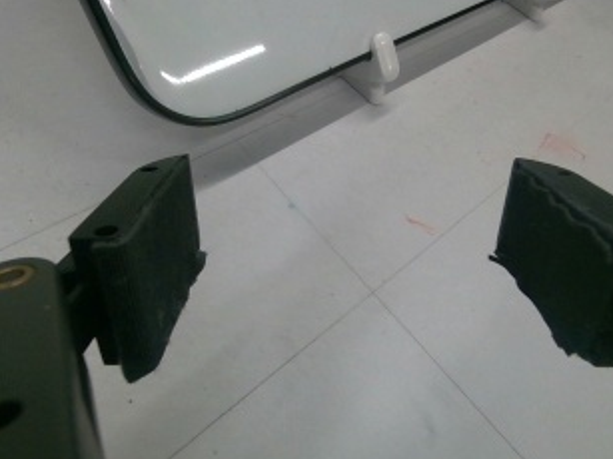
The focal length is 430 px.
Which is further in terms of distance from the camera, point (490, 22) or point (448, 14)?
point (490, 22)

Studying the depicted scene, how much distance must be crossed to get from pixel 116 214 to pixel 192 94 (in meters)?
0.093

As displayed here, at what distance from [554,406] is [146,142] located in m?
0.197

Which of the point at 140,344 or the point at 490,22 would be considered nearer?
the point at 140,344

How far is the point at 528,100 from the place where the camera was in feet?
0.832

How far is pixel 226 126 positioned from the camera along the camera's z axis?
8.07 inches

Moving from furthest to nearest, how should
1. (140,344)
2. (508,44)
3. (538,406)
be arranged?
(508,44) → (538,406) → (140,344)

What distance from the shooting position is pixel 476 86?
0.252 m

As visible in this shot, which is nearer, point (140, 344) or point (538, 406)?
point (140, 344)

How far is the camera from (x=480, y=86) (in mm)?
253

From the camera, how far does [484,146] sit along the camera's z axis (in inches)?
8.91

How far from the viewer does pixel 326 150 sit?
0.678 feet

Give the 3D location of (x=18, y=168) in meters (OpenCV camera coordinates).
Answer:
(-0.115, -0.024, 0.177)

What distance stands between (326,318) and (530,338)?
84 millimetres

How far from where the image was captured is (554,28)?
302 millimetres

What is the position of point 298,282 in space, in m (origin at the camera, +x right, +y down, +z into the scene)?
(-0.003, 0.020, 0.169)

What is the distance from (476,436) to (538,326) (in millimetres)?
55

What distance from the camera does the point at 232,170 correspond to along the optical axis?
19.2cm

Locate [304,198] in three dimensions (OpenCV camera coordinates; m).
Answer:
(-0.001, -0.014, 0.190)

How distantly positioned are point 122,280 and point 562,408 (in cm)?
16.4

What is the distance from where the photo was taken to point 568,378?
0.165 metres

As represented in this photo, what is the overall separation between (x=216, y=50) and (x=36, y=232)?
0.095 meters

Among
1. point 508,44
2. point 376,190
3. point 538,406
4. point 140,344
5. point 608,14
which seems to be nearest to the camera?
point 140,344
